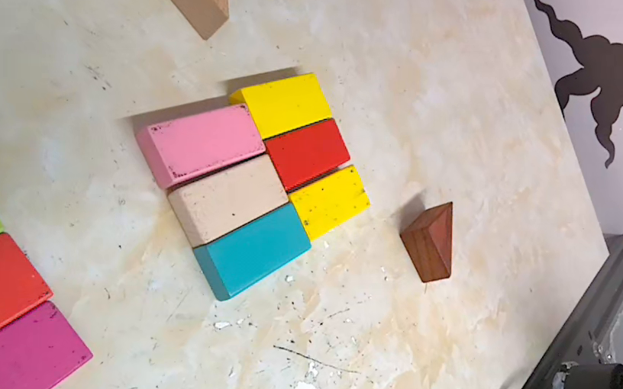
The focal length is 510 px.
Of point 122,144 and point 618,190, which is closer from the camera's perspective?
point 122,144

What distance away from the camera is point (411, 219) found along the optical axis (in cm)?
40.9

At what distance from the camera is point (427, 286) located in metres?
0.400

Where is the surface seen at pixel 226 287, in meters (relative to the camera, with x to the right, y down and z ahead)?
(-0.041, 0.046, 0.285)

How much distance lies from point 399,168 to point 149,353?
0.742ft

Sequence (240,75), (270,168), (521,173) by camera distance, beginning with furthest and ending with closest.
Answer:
(521,173), (240,75), (270,168)

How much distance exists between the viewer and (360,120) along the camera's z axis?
400 millimetres

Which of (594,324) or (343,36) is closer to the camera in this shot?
(343,36)

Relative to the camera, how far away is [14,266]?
0.772 feet

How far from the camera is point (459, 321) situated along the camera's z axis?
0.415 m

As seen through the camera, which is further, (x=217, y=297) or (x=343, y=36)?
(x=343, y=36)

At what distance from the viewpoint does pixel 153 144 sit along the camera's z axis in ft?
0.930

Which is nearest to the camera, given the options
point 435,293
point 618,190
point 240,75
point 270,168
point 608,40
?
point 270,168

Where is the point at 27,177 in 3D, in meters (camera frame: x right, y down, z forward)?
(-0.118, -0.006, 0.261)

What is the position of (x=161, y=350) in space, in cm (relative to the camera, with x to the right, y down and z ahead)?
(-7.0, 7.2, 27.3)

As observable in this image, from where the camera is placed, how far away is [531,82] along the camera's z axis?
2.000ft

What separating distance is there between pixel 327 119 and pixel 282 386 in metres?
0.163

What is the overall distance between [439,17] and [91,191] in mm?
365

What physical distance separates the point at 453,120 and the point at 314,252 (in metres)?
0.217

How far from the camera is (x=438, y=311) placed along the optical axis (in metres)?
0.401

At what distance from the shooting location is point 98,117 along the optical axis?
0.935 ft

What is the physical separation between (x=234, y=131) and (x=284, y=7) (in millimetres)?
114

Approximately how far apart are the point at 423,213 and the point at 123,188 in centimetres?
22.3
